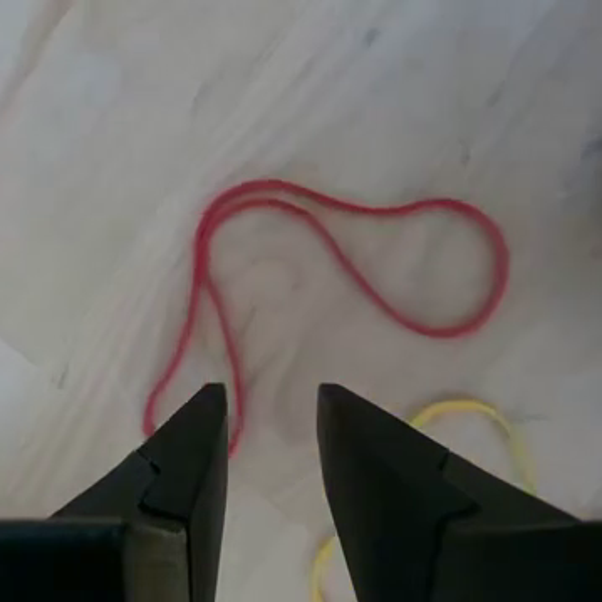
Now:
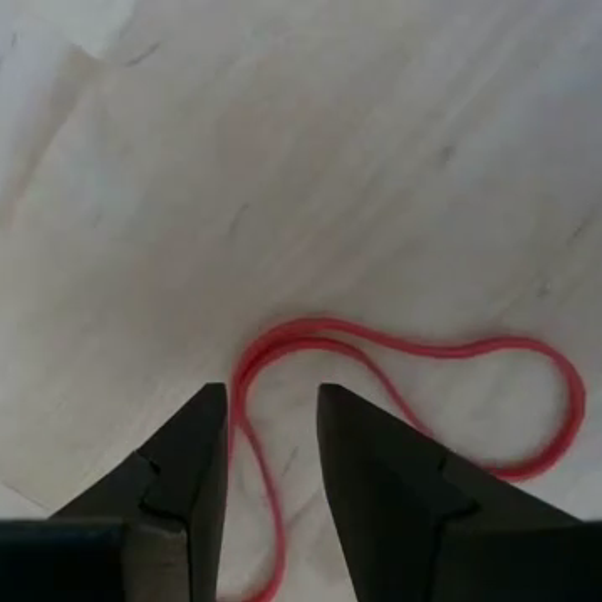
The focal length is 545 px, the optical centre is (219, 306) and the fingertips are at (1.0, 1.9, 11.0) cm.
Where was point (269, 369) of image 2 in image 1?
[228, 227]
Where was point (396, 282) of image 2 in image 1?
[336, 147]
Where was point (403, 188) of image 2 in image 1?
[338, 68]
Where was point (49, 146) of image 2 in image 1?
[50, 36]
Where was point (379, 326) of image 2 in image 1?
[323, 188]
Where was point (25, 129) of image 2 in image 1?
[32, 24]
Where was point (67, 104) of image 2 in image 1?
[65, 2]
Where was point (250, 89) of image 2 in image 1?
out of view
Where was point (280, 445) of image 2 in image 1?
[239, 302]
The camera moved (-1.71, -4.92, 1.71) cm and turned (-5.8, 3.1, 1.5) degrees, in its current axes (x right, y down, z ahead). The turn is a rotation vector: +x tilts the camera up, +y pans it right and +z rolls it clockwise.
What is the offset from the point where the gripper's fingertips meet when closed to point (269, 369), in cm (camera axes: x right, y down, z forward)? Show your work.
Same point in image 1: (228, 227)
Lens distortion: small
Without the rotation = (228, 227) rotated by (5.8, -3.1, -1.5) degrees = (196, 170)
Parallax in y = 170 − 369 = -199 px
Pixels from centre = 170 − 306 = -136 px
Depth = (focal length × move down − pixels from centre × move ahead) / parallax = (545 × (-4.92) − (-136) × 1.71) / (-199) = (-2681.4 − (-232.56)) / (-199) = -2448.84 / (-199) = 12.3 cm
Right of the camera = (x − centre x) × depth / focal length = (269 − 219) × 12.3 / 545 = 1.1 cm
Down from the camera = (y − centre y) × depth / focal length = (369 − 306) × 12.3 / 545 = 1.4 cm
Offset = (right, down, depth) − fingertips = (1.1, 1.4, 12.3) − (1.0, 1.9, 11.0) = (0.1, -0.5, 1.3) cm
Between the fingers? maybe
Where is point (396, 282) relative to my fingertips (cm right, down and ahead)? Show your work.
Same point in image 1: (336, 147)
Lens distortion: small
Without the rotation = (336, 147) rotated by (5.8, -3.1, -1.5) degrees = (304, 84)
Parallax in y = 84 − 282 = -198 px
Pixels from centre = 84 − 306 = -222 px
Depth = (focal length × move down − pixels from centre × move ahead) / parallax = (545 × (-4.92) − (-222) × 1.71) / (-198) = (-2681.4 − (-379.62)) / (-198) = -2301.78 / (-198) = 11.6 cm
Right of the camera = (x − centre x) × depth / focal length = (396 − 219) × 11.6 / 545 = 3.8 cm
Down from the camera = (y − centre y) × depth / focal length = (282 − 306) × 11.6 / 545 = -0.5 cm
Offset = (right, down, depth) − fingertips = (3.8, -0.5, 11.6) − (1.0, 1.9, 11.0) = (2.8, -2.4, 0.6) cm
Between the fingers? no
